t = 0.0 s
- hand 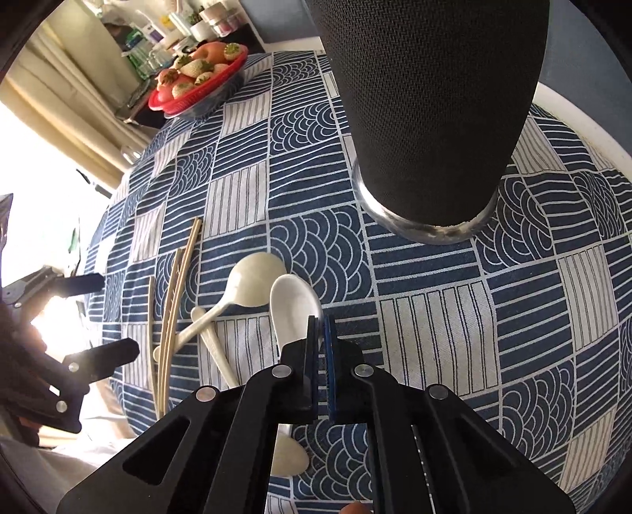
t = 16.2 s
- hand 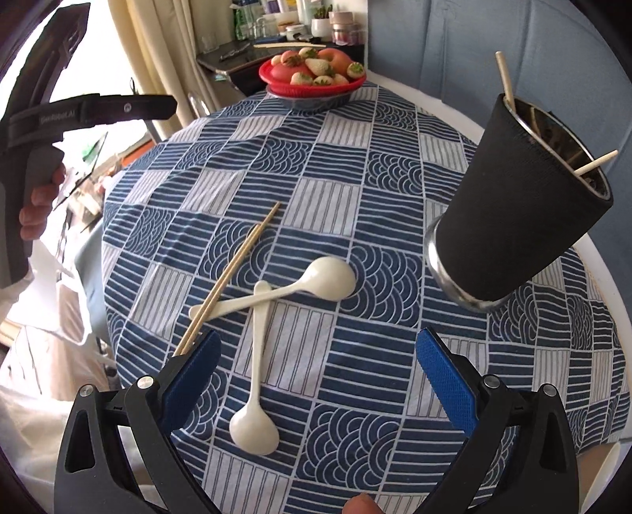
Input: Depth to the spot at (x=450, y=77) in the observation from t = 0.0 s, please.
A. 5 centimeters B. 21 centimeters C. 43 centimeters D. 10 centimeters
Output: A
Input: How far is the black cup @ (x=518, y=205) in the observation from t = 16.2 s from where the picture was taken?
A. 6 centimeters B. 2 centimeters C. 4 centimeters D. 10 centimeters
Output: D
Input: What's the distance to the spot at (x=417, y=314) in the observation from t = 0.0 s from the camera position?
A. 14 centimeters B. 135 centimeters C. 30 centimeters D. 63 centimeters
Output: A
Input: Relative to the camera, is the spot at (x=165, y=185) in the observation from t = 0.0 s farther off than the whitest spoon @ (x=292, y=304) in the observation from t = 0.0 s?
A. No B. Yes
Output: B
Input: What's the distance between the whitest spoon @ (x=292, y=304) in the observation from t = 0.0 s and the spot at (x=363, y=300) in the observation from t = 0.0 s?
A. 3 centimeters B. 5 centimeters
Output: B
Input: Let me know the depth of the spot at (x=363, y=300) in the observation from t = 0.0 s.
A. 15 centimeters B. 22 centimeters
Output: A
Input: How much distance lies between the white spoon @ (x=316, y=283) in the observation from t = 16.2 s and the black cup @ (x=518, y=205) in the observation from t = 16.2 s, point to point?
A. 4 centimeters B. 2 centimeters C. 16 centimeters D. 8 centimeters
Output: C
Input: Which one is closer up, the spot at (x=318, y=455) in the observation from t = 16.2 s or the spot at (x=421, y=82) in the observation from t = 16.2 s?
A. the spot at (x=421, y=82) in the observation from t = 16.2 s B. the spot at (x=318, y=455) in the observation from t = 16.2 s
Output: B
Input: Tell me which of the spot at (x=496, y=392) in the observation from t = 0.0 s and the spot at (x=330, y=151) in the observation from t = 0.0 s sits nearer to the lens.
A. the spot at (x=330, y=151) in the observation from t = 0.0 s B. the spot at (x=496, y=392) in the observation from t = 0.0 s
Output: B
